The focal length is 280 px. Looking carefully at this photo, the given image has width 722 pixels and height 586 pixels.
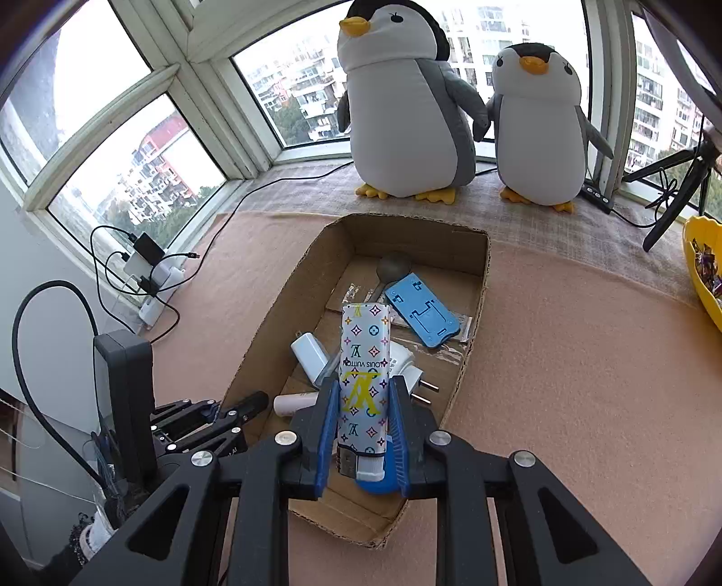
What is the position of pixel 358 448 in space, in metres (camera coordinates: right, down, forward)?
(-0.002, 0.057, 0.109)

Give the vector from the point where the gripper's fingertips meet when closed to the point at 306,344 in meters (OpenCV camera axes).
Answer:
(-0.050, -0.009, 0.114)

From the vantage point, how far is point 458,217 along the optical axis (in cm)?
32.1

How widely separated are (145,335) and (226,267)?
0.741 feet

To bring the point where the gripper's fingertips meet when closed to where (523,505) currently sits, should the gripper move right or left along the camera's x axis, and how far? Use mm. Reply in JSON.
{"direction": "right", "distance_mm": 38}

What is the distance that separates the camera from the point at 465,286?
26.1cm

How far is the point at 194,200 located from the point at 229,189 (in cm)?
8.9

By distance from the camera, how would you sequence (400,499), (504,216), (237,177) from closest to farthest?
(400,499) → (504,216) → (237,177)

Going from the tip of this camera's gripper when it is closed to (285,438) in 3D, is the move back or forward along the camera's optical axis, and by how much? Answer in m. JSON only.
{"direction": "back", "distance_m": 0.053}

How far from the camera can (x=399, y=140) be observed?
0.960 feet

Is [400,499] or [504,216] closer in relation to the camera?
[400,499]

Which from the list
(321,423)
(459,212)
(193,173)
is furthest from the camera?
(193,173)

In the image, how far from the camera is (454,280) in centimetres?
26.8

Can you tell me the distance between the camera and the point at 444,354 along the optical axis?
235mm

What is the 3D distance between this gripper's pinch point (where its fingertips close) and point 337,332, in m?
0.155

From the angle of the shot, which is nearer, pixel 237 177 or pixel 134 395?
pixel 134 395

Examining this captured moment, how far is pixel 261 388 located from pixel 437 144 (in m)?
0.335

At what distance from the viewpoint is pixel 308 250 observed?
26.9 centimetres

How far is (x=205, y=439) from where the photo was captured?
158 millimetres

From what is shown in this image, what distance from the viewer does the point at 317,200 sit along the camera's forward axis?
1.430 ft

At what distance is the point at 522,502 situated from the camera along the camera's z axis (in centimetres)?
4.8

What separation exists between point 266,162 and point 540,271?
613mm

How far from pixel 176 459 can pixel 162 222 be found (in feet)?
1.841

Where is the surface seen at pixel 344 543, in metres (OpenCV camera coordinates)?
(-0.015, 0.195, 0.177)

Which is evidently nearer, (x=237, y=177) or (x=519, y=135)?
(x=519, y=135)

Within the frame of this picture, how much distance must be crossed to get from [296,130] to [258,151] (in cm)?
10.1

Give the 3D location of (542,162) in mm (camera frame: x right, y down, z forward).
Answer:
(206, -174, 234)
